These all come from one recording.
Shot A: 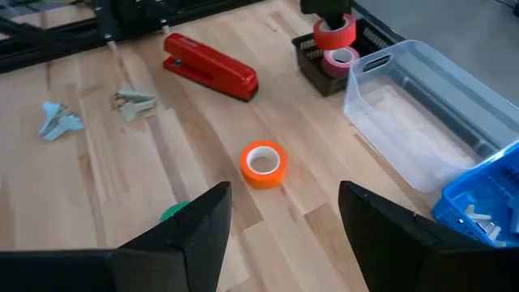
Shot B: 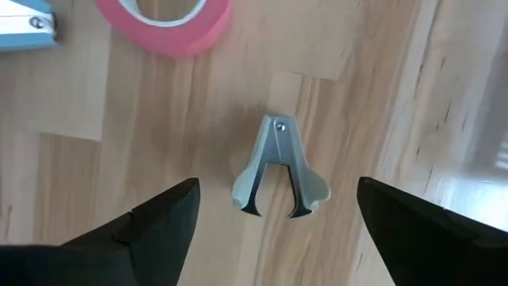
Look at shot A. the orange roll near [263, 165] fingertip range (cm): 26.0
